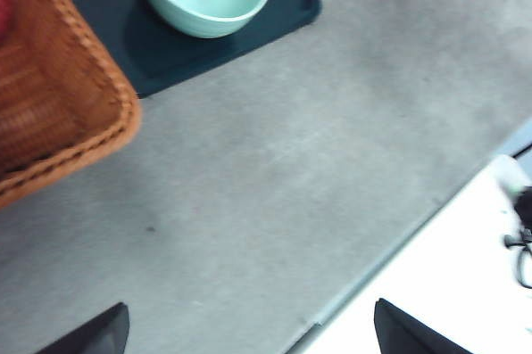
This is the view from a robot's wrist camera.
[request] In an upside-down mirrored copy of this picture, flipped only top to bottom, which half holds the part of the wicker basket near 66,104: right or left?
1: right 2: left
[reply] 2
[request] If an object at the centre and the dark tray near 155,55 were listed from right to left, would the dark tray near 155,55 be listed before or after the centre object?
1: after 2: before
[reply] 1
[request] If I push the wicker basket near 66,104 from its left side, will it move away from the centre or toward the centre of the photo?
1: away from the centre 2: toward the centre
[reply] 2
